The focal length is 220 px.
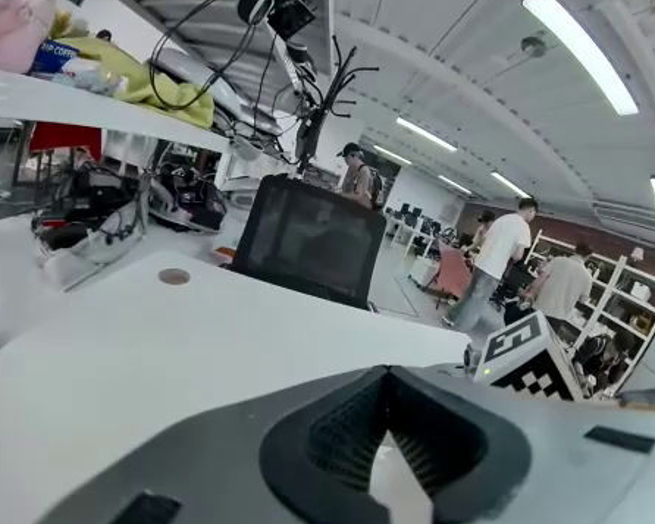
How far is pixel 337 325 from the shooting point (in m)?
0.446

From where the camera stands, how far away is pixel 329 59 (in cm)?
123.7

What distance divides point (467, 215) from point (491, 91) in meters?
3.043

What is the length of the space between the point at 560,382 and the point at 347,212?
783mm

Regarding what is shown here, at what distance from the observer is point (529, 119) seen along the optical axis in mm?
1812

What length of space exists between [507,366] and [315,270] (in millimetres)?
704

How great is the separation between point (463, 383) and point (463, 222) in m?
5.411

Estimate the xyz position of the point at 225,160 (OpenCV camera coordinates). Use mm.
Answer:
(-921, -867, 1850)

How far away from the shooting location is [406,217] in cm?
455.3

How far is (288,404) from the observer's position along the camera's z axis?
7.1 centimetres

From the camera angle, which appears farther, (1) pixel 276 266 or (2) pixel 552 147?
(2) pixel 552 147

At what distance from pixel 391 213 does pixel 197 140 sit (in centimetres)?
454.2

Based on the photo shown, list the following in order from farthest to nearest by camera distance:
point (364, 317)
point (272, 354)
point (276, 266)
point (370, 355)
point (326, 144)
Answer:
point (326, 144), point (276, 266), point (364, 317), point (370, 355), point (272, 354)

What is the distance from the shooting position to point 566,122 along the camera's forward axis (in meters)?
1.378

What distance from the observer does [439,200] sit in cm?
444.4

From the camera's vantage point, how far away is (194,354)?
27.6 cm

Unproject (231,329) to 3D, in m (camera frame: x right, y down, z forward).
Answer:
(-0.152, 0.104, 0.343)

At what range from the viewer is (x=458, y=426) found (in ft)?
0.169

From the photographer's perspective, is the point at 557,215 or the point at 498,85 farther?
the point at 557,215

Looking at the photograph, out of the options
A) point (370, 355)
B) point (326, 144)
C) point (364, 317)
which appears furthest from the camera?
point (326, 144)

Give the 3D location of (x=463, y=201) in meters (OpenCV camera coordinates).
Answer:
(3.116, -1.436, 4.436)

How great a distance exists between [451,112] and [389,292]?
3.010 meters

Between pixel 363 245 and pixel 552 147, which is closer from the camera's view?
pixel 363 245
